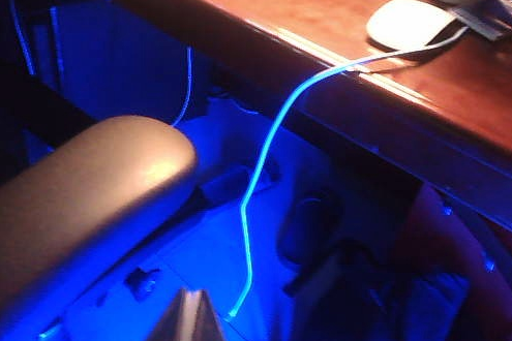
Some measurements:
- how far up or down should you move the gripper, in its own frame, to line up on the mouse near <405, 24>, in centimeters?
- 6.8 cm down
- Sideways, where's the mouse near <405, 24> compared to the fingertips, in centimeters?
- 16.6 cm right
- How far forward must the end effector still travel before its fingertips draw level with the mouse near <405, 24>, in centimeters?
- Approx. 37.0 cm
